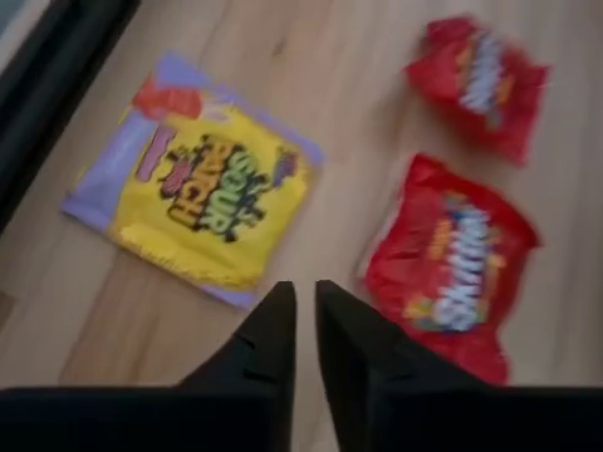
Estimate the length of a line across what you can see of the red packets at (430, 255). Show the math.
Actual size ≈ 6.0 cm
Edges: (383, 235), (516, 294)
Size in the image = √((516 - 383)² + (294 - 235)²) = 145 px
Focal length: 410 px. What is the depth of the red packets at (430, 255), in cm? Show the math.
Distance = focal length × actual size / size in the image = 410 × 6.0 / 145 = 17.0 cm
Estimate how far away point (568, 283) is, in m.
0.179
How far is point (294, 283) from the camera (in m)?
0.158
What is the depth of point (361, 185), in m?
0.174
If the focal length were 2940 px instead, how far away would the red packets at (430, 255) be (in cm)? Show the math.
Distance = focal length × actual size / size in the image = 2940 × 6.0 / 145 = 121.7 cm
